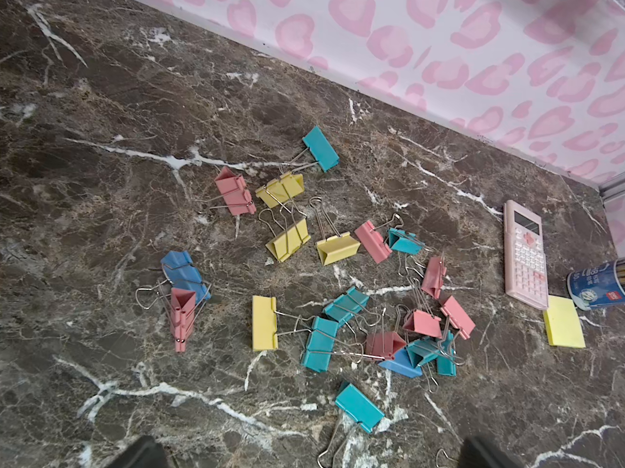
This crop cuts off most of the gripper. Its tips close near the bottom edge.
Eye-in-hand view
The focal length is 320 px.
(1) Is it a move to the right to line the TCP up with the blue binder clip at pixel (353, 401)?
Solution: Yep
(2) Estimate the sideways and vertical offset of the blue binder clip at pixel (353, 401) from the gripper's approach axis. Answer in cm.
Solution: 4.3 cm to the right, 18.2 cm down
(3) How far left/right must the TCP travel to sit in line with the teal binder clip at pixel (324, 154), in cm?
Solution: 1.6 cm to the right
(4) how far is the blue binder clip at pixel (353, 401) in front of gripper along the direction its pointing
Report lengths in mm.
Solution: 183 mm
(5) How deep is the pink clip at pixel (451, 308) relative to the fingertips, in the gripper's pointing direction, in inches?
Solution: 11.6 in
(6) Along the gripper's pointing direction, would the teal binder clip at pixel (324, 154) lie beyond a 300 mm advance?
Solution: Yep
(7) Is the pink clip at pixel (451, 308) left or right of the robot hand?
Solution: Right
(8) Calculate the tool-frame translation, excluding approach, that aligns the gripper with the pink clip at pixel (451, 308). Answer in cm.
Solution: 18.4 cm to the right, 14.5 cm down
